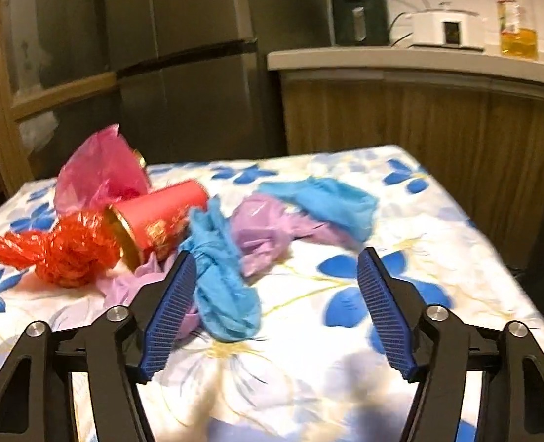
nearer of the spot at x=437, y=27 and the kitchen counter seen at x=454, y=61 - the kitchen counter seen at x=454, y=61
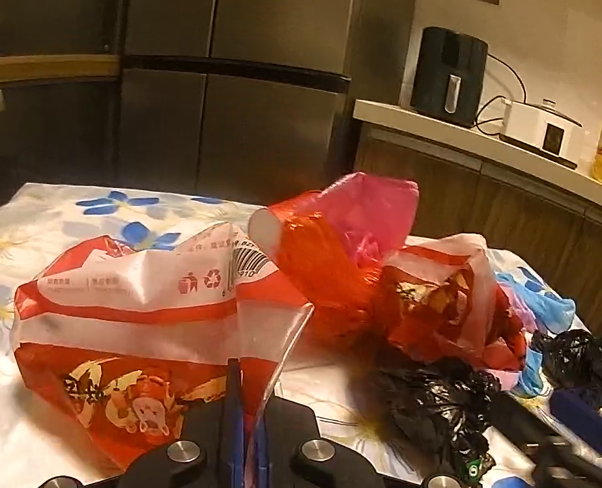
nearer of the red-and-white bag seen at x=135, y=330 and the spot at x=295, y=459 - the spot at x=295, y=459
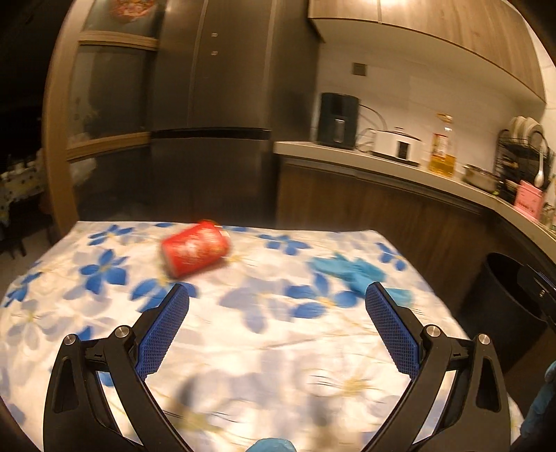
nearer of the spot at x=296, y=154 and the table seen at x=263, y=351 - the table seen at x=263, y=351
